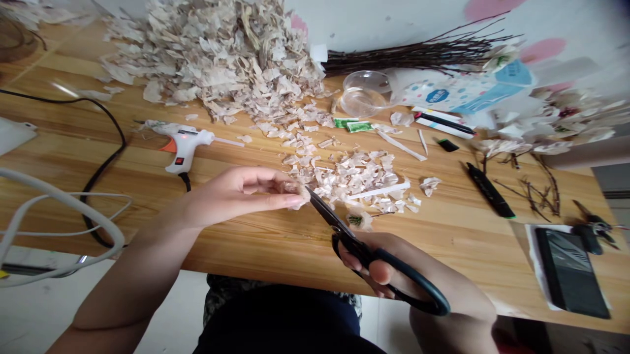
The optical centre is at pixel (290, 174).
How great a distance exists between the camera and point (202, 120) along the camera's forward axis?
0.939 feet

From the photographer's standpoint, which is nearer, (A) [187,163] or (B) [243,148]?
(A) [187,163]

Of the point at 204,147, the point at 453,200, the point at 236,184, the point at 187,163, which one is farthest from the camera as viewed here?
the point at 453,200

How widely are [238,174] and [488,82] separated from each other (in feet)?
1.521

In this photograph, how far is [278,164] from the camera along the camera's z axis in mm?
274

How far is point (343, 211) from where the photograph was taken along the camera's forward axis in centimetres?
26.1

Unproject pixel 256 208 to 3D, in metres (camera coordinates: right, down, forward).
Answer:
(-0.027, 0.036, 0.125)

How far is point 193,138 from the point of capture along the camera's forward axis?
0.250 m

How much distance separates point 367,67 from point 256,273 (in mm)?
525

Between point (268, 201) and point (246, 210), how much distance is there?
0.064 ft

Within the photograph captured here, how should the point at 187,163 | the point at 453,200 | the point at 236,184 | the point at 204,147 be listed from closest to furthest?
the point at 236,184 → the point at 187,163 → the point at 204,147 → the point at 453,200

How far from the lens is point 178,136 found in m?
0.247

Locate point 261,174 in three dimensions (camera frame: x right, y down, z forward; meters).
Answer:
(-0.028, 0.000, 0.154)

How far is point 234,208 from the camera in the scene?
0.405ft

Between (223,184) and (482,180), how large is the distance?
466mm

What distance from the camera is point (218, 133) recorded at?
28.1cm

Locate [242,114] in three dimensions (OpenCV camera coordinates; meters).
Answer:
(-0.092, -0.154, 0.300)

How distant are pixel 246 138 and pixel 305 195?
20.4 cm

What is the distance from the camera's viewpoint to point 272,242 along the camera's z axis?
0.758 feet

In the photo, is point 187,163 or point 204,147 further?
point 204,147

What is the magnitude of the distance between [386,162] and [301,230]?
0.232 metres

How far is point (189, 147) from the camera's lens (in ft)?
0.808
